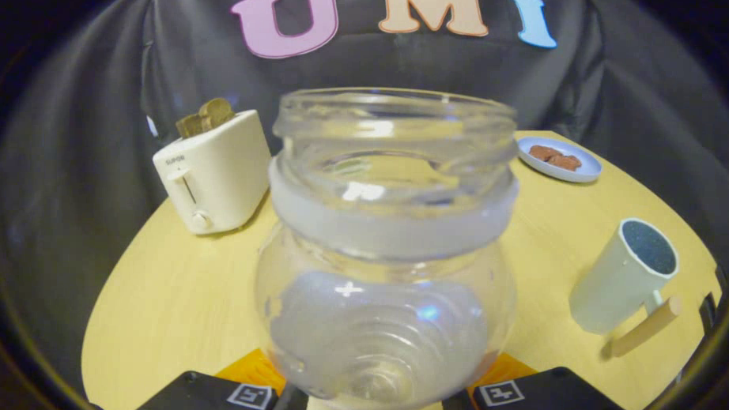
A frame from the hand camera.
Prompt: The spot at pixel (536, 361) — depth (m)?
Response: 0.147 m.

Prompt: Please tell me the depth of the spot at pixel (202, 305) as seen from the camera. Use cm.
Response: It's 24.1 cm away.

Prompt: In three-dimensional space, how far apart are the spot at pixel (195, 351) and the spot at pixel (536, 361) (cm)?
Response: The distance is about 33.3 cm.

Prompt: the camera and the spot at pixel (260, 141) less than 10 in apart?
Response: Nope

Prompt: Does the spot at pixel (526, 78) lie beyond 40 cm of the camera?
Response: Yep

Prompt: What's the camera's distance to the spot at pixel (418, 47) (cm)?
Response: 58.9 cm.

